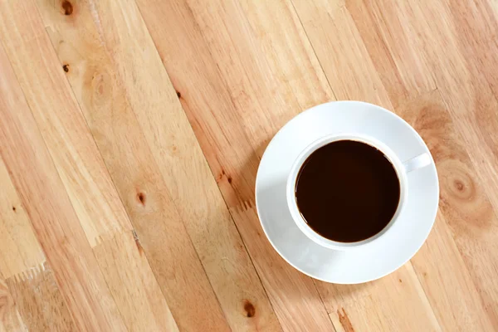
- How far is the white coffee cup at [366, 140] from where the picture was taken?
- 26.2 in
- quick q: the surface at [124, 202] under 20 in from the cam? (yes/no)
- no
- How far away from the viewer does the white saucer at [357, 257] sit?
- 27.9 in
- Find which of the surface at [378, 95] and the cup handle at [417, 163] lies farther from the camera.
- the surface at [378, 95]
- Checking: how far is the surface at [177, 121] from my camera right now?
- 30.0 in
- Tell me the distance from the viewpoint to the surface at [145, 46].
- 30.0 in
